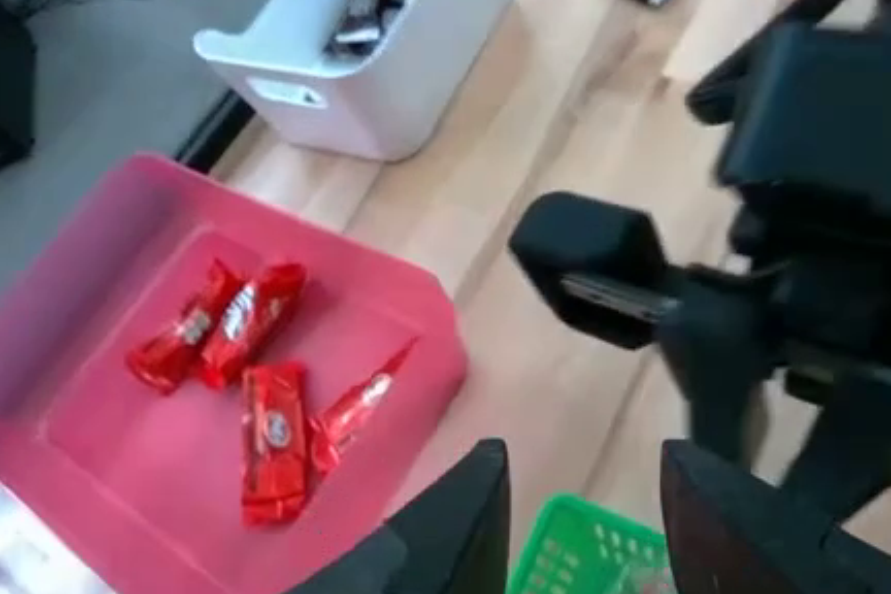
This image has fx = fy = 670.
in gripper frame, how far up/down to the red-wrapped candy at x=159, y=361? down by 8.3 centimetres
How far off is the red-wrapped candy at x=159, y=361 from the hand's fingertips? 35.5 centimetres
